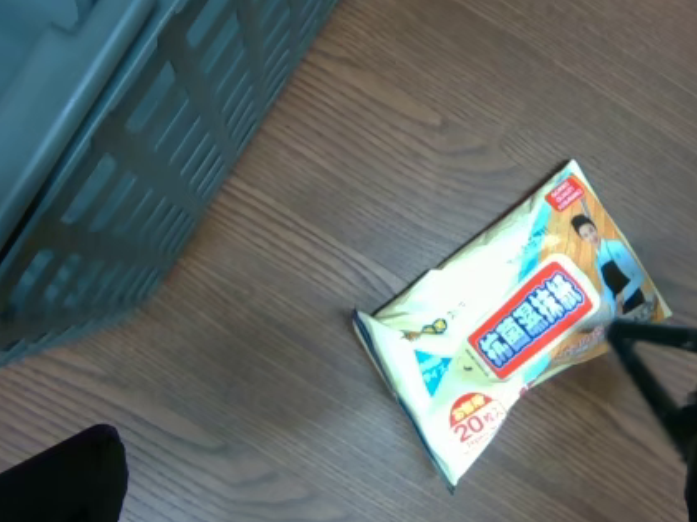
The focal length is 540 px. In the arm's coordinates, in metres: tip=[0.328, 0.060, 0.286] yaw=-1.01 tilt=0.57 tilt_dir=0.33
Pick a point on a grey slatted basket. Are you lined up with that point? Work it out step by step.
Grey slatted basket: at (40, 237)
Going straight down, the gripper lands at: (336, 355)
Offset right in the picture ≈ -0.094 m
Offset up in the picture ≈ 0.047 m
Picture right, in the arm's axes = (cos(yaw), sin(yaw)) = (cos(-1.01), sin(-1.01)) = (0.532, -0.847)
Picture up, in the arm's axes = (-sin(yaw), cos(yaw)) = (0.847, 0.532)
Move = offset right × picture right + offset up × picture up = -0.094 × (0.532, -0.847) + 0.047 × (0.847, 0.532) = (-0.010, 0.105) m
New position = tip + move = (0.328, 0.060) + (-0.010, 0.105) = (0.318, 0.165) m
Length of the move = √((-0.010)² + 0.105²) = 0.105 m
Lined up (within 0.02 m)? 0.105 ≥ 0.02, so no
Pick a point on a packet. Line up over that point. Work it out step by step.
Packet: at (500, 317)
Going straight down, the gripper lands at: (336, 355)
Offset right in the picture ≈ 0.112 m
Offset up in the picture ≈ 0.028 m
Picture right, in the arm's axes = (cos(yaw), sin(yaw)) = (cos(-1.01), sin(-1.01)) = (0.532, -0.847)
Picture up, in the arm's axes = (-sin(yaw), cos(yaw)) = (0.847, 0.532)
Move = offset right × picture right + offset up × picture up = 0.112 × (0.532, -0.847) + 0.028 × (0.847, 0.532) = (0.083, -0.080) m
New position = tip + move = (0.328, 0.060) + (0.083, -0.080) = (0.411, -0.020) m
Length of the move = √(0.083² + (-0.080)²) = 0.115 m
Lined up before moving (within 0.02 m)? 0.115 ≥ 0.02, so no
